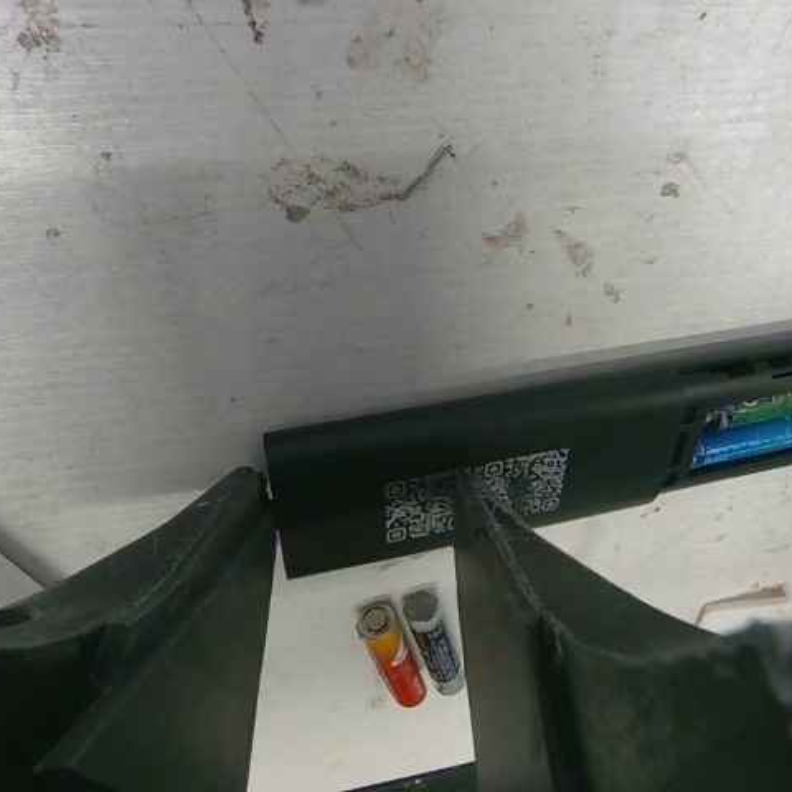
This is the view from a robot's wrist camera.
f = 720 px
Of the two sideways gaps around the green battery at (781, 405), is the gap to the left border the smaller one? no
Is it true that the blue battery at (746, 441) is anywhere but the left half of the image? yes
